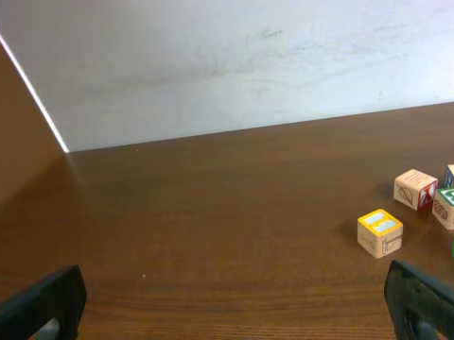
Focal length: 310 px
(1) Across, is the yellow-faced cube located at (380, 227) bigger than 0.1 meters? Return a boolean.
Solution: false
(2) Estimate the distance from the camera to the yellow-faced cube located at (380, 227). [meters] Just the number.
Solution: 0.290
